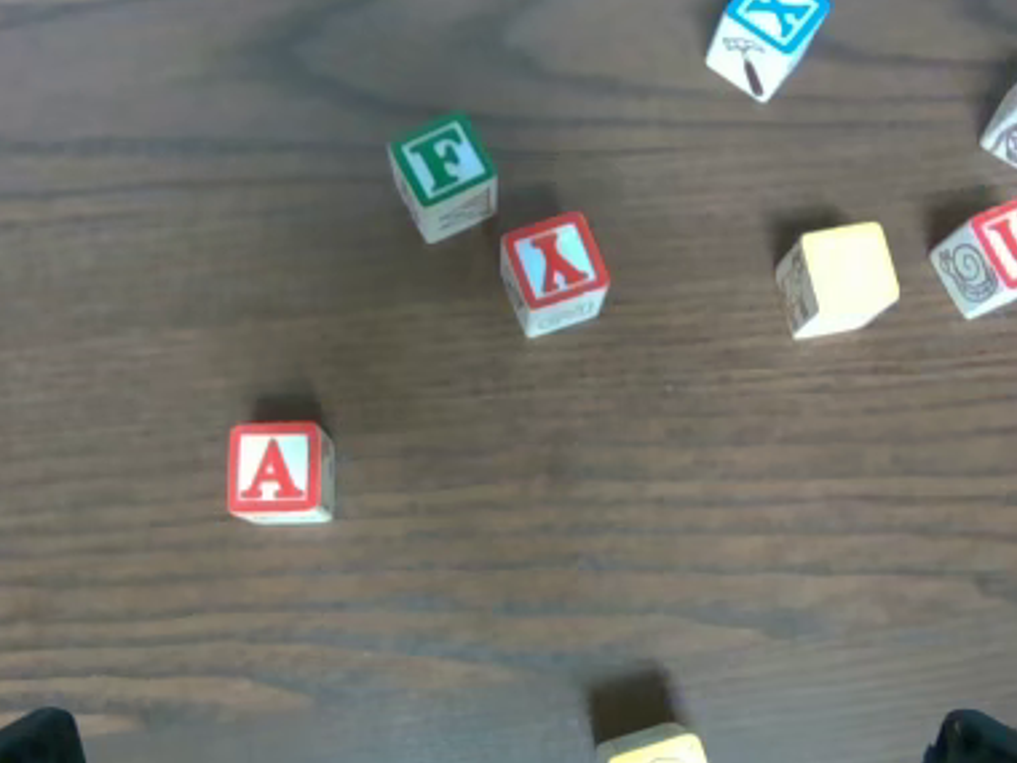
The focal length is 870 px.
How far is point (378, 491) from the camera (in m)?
0.316
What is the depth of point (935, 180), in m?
0.341
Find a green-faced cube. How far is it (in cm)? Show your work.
Location: (442, 161)
Endpoints: (422, 129), (470, 225)
Apparent size = √((470 − 422)² + (225 − 129)²) = 107 px
True size ≈ 3.8 cm
Depth = focal length × true size ÷ apparent size = 870 × 3.8 ÷ 107 = 30.9 cm
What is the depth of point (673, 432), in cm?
32.1
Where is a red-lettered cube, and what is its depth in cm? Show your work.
Location: (282, 480)
Endpoints: (228, 473), (333, 473)
Apparent size = 333 − 228 = 105 px
True size ≈ 3.4 cm
Depth = focal length × true size ÷ apparent size = 870 × 3.4 ÷ 105 = 28.2 cm
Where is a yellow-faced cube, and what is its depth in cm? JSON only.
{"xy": [657, 758], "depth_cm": 27.0}
